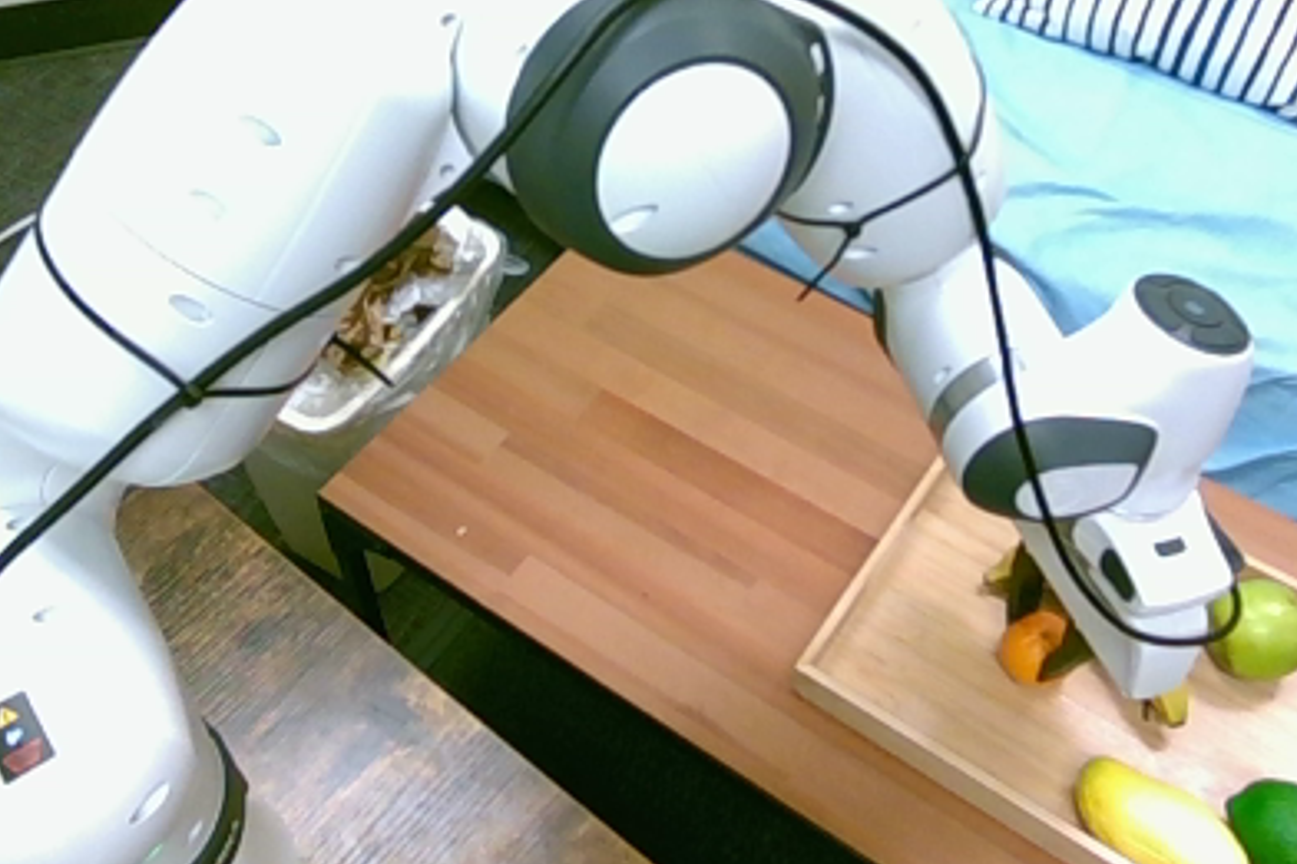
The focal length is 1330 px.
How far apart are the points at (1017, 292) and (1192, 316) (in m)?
0.103
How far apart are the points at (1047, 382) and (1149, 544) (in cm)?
14.8
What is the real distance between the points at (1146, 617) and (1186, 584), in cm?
3.3
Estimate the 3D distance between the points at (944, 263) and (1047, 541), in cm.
43.0
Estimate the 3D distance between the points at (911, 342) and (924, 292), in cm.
22.8
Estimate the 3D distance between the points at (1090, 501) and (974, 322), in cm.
12.0
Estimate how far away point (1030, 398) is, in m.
0.742
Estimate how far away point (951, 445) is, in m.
0.779
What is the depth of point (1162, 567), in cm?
80.3
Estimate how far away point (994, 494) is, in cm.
75.1
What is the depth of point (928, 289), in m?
0.585
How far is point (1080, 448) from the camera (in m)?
0.728
